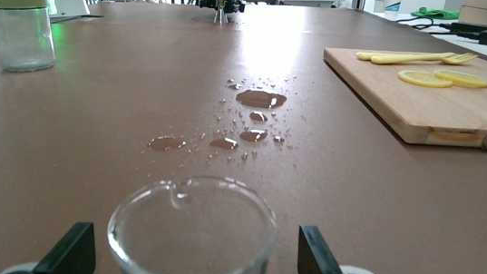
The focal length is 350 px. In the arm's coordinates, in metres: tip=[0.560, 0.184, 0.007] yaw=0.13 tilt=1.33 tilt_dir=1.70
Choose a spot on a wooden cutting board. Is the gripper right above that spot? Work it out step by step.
Wooden cutting board: at (454, 115)
Spot straight below the gripper: (200, 254)
Error right in the image: about 0.215 m
Error up in the image: about 0.146 m
Image right, in the arm's axes = (cos(yaw), sin(yaw)) = (cos(0.13), sin(0.13)) = (0.992, 0.130)
Image up, in the arm's axes = (-sin(yaw), cos(yaw)) = (-0.130, 0.992)
Move = error right * image right + error up * image up = 0.215 * (0.992, 0.130) + 0.146 * (-0.130, 0.992) = (0.194, 0.173) m
Goal = tip + move = (0.560, 0.184) + (0.194, 0.173) = (0.754, 0.357) m
Length of the move = sqrt(0.194^2 + 0.173^2) = 0.260 m
Lined up (within 0.02 m)? 0.260 >= 0.02, so no
